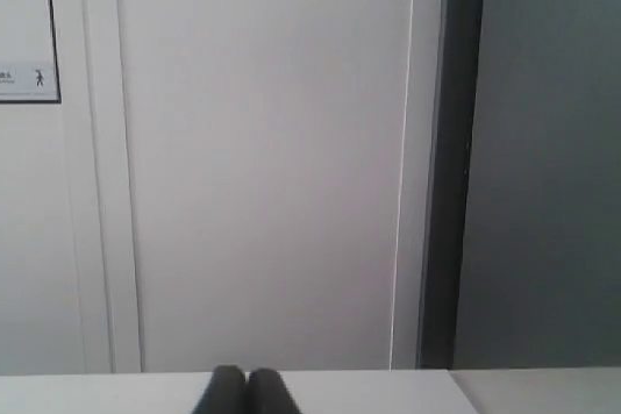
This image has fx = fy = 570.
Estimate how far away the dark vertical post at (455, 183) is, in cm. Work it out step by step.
Actual size ~ 5.9 cm
Edge pixels: (432, 182), (468, 185)
Size in pixels = sqrt((468 - 432)**2 + (185 - 182)**2) = 36 px
Depth = focal length * actual size / size in pixels = 570 * 5.9 / 36 = 93.4 cm
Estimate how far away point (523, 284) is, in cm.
85.2
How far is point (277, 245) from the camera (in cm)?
100.6
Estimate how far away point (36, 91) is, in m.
0.946
